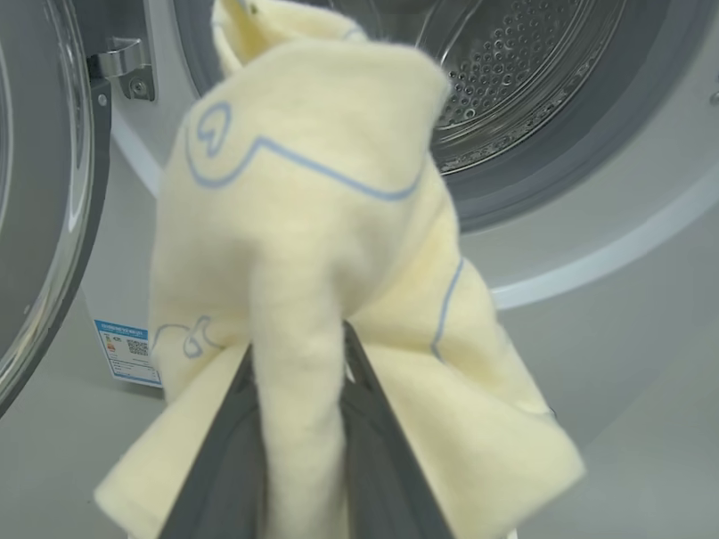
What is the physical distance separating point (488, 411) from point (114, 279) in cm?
40.4

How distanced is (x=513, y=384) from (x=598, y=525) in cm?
53.3

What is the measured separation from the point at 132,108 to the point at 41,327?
0.673 ft

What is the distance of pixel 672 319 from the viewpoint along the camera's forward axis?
1.267 feet

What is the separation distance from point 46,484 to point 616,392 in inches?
23.46

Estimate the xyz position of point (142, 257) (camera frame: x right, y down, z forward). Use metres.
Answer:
(-0.200, -0.011, 0.382)

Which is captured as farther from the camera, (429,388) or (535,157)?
(535,157)

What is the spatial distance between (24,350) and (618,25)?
372mm

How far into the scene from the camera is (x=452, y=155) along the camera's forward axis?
1.212 feet

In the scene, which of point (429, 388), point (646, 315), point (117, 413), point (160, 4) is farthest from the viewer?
point (117, 413)

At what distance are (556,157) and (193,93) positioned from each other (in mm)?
260

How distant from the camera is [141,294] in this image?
16.27 inches

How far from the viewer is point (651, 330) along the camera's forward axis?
39.6 centimetres

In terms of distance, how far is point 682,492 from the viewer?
0.57 meters

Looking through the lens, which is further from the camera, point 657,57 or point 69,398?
point 69,398

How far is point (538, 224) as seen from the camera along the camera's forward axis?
0.36 m

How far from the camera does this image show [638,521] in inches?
20.95

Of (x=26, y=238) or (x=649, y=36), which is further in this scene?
(x=649, y=36)

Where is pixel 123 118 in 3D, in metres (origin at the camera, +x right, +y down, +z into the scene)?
(-0.180, -0.116, 0.313)

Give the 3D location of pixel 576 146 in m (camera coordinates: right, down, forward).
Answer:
(0.146, -0.084, 0.316)

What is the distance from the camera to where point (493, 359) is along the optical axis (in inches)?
4.52

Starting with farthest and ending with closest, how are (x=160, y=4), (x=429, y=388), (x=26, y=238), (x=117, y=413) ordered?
1. (x=117, y=413)
2. (x=160, y=4)
3. (x=26, y=238)
4. (x=429, y=388)

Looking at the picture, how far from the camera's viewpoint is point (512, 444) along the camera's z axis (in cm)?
9.6
